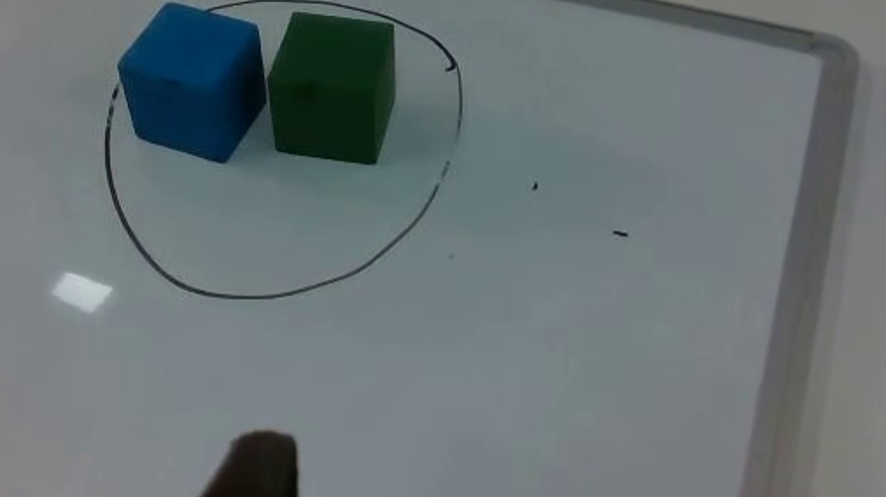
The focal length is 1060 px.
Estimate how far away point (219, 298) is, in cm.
46.2
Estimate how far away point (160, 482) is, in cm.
40.5
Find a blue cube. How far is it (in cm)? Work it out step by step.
Pixel: (191, 74)
Endpoints: (171, 148), (213, 12)
Span in pixels = √((213 - 171)² + (148 - 12)²) = 142 px
Actual span ≈ 6.8 cm
Distance = focal length × actual span / span in pixels = 1060 × 6.8 / 142 = 50.8 cm
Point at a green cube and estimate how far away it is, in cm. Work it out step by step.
Pixel: (331, 83)
Endpoints: (323, 156), (339, 17)
Span in pixels = √((339 - 323)² + (156 - 17)²) = 140 px
Actual span ≈ 6.5 cm
Distance = focal length × actual span / span in pixels = 1060 × 6.5 / 140 = 49.2 cm
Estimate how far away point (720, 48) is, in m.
0.561
